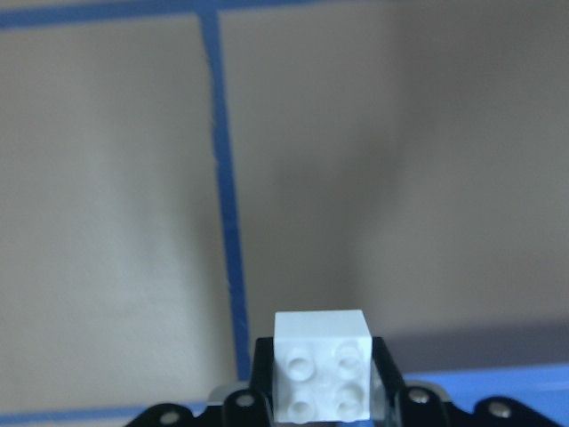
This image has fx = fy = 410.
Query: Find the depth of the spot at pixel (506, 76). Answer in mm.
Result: It's 216mm away.
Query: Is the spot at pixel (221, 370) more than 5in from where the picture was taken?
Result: yes
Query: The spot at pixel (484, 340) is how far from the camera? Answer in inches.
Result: The depth is 9.9in.
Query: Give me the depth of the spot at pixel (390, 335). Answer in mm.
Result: It's about 252mm away.
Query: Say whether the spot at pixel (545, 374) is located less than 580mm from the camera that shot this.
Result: yes
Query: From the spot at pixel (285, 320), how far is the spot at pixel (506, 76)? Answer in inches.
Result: 6.8in
